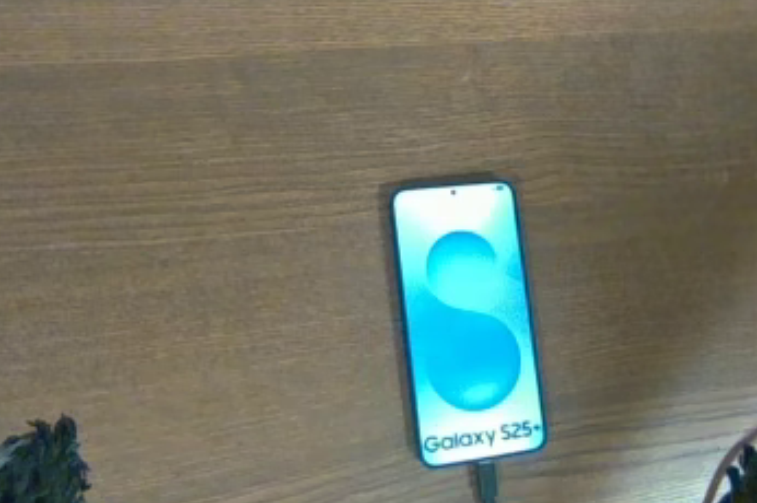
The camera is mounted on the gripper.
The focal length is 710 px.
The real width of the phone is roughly 7 centimeters.
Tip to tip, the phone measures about 16 centimeters.
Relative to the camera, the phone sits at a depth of 41 centimeters.
